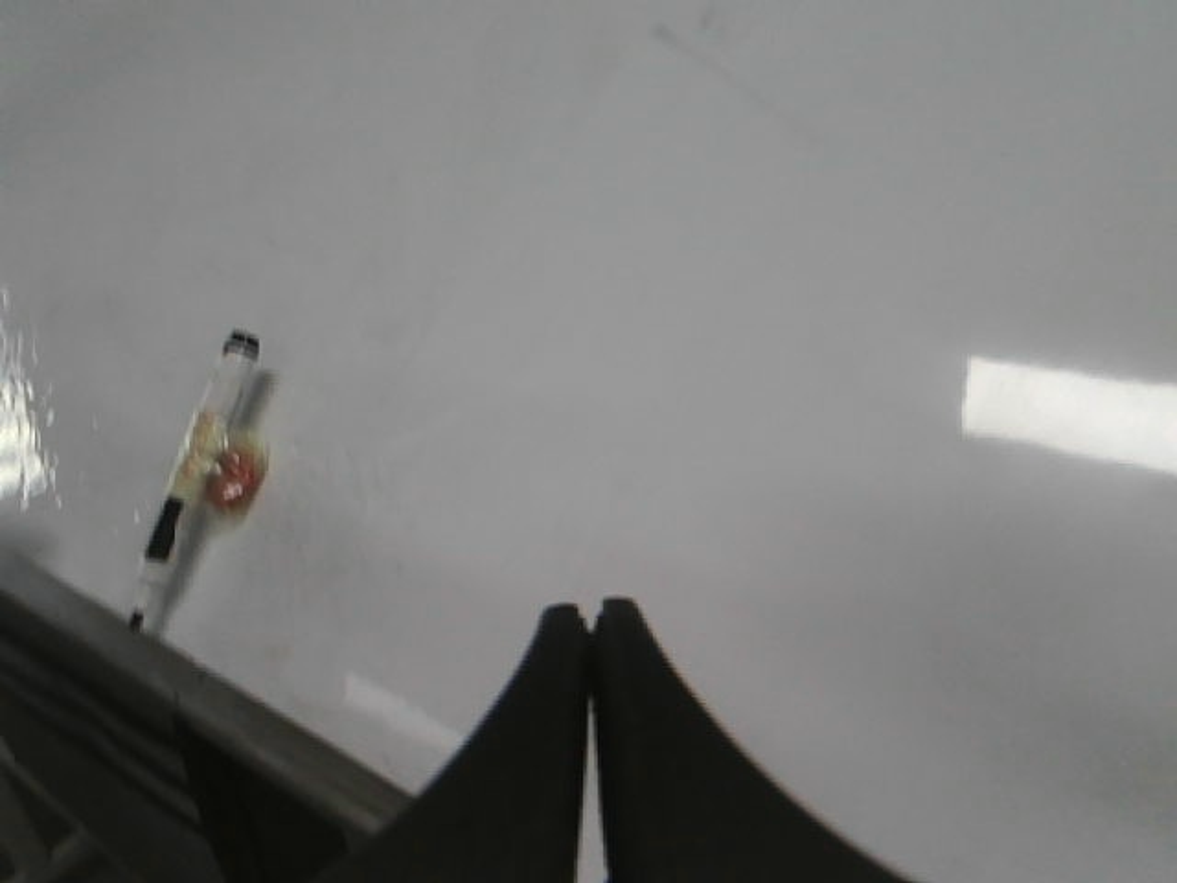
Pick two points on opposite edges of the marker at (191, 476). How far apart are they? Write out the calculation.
Real size ≈ 14.4 cm
Opposite edges: (133, 630), (246, 332)
Size in pixels = sqrt((246 - 133)^2 + (630 - 332)^2) = 319 px
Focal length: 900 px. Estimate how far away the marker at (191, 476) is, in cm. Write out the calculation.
Depth = focal length * real size / size in pixels = 900 * 14.4 / 319 = 40.6 cm
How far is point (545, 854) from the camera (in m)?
0.063
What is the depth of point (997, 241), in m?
0.304
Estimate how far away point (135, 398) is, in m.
0.472
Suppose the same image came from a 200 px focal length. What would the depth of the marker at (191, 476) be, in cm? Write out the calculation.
Depth = focal length * real size / size in pixels = 200 * 14.4 / 319 = 9.0 cm
